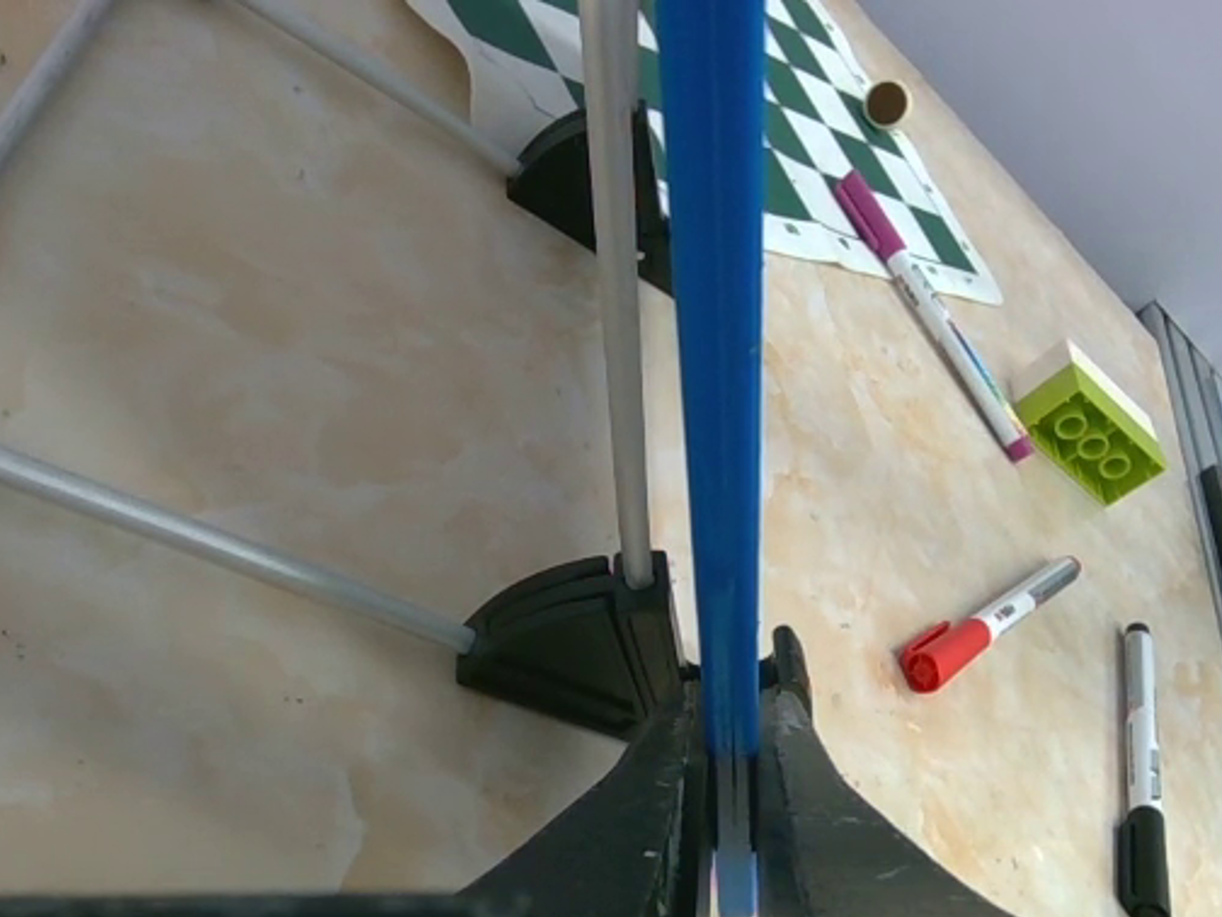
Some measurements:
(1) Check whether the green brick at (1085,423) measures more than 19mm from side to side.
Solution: yes
